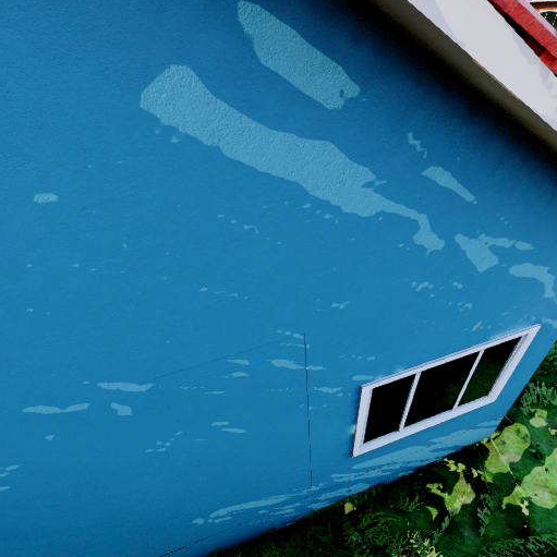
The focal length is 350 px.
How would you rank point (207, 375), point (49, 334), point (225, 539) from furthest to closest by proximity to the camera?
point (225, 539) > point (207, 375) > point (49, 334)

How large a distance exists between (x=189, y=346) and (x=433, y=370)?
8.00ft

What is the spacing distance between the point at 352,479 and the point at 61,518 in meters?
3.20

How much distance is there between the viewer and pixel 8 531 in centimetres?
264

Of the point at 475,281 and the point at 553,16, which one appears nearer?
the point at 475,281

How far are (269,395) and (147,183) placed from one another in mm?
1799

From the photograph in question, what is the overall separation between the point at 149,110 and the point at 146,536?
3.95m

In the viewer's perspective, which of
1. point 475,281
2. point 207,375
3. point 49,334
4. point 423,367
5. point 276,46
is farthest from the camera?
point 423,367

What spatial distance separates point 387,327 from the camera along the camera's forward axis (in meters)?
2.61

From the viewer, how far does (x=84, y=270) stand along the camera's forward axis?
163 centimetres

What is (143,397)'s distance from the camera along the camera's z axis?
224 centimetres

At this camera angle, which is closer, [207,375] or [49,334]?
[49,334]

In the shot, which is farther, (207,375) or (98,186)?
(207,375)

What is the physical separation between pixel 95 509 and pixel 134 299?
7.31 ft

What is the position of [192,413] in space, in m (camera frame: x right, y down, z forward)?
(-0.62, 0.98, 2.49)

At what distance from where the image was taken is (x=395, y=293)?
2402 millimetres

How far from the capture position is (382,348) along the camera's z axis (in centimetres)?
276

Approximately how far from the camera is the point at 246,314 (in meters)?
2.09

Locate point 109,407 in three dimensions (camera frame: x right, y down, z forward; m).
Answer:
(-1.05, 0.81, 2.19)

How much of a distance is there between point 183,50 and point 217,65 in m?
0.12

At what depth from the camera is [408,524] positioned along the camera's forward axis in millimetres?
4475

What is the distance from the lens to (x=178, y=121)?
140cm

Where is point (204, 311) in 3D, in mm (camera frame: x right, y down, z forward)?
(-412, 191, 1978)
